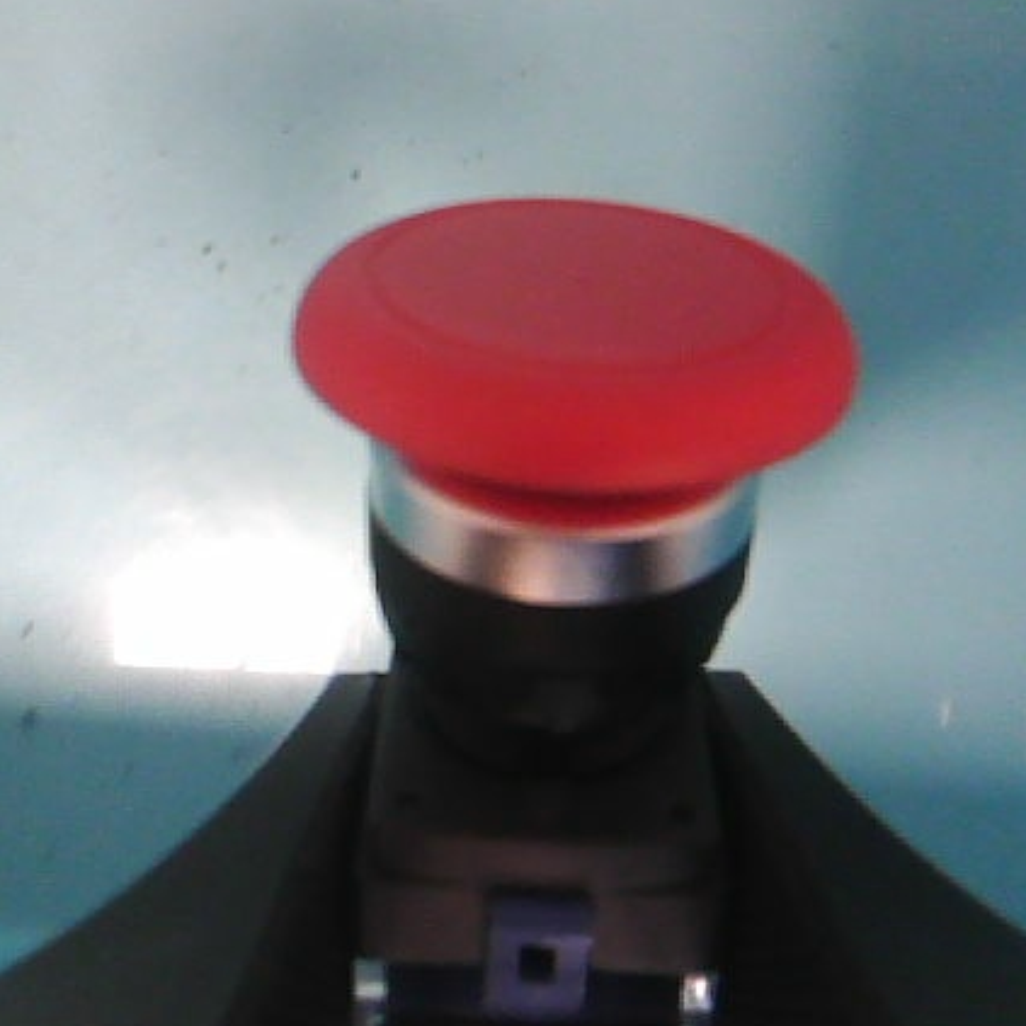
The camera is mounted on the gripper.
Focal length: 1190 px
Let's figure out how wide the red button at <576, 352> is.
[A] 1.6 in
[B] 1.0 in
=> [A] 1.6 in
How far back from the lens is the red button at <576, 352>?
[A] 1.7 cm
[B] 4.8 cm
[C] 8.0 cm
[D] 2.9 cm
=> [C] 8.0 cm
